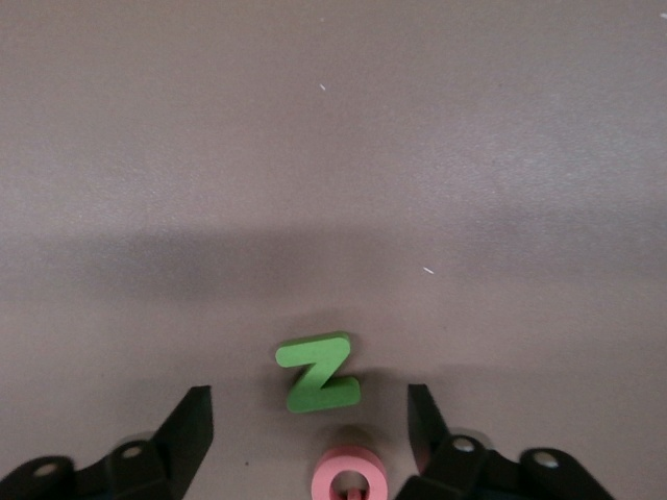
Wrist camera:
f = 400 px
The lateral move that lines the hand up with the small green lower-case letter is 0.1 inches to the right.
Ignoring sideways offset, the small green lower-case letter is ahead of the fingertips along the gripper's pointing direction by 0.3 inches.
